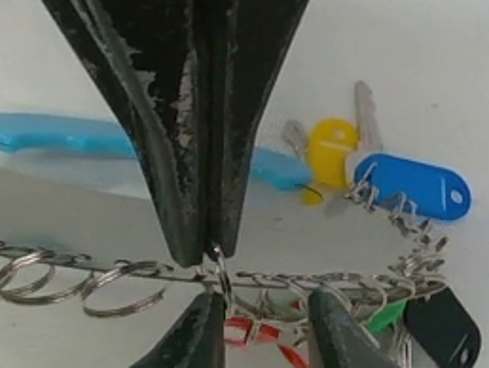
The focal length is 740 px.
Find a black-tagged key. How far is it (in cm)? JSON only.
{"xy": [438, 319], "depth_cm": 26.9}
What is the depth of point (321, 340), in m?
0.116
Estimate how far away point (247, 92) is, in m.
0.128
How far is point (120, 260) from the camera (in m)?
0.171
